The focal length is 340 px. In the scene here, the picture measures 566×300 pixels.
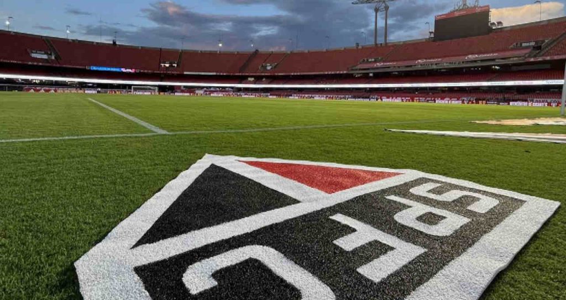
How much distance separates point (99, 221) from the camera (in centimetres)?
223

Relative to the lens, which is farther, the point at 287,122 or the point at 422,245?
the point at 287,122

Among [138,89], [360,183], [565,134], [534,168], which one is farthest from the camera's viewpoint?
[138,89]

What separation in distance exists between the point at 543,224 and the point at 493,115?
648 inches

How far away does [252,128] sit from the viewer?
330 inches

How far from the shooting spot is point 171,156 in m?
4.48

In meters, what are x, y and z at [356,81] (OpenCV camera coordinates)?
(14.19, -13.24, 64.50)

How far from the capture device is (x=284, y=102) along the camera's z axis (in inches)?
1291

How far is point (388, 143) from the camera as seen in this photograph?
6086 millimetres

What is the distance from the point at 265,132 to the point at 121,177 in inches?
177

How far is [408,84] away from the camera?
55.2 m

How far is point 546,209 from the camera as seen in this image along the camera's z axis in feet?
8.46

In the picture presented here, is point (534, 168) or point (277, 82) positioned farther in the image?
point (277, 82)

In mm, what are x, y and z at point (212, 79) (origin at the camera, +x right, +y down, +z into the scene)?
(-16788, -16920, 79875)

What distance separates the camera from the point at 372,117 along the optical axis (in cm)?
1326

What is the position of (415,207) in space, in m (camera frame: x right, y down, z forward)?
(1.03, 0.45, 2.61)

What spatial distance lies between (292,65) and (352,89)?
17.1 metres

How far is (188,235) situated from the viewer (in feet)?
6.77

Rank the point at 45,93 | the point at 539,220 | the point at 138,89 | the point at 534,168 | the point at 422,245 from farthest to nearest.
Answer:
the point at 138,89, the point at 45,93, the point at 534,168, the point at 539,220, the point at 422,245

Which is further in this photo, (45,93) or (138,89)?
(138,89)

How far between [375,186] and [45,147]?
4.68m

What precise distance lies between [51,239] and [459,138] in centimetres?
700

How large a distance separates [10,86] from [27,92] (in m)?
14.3
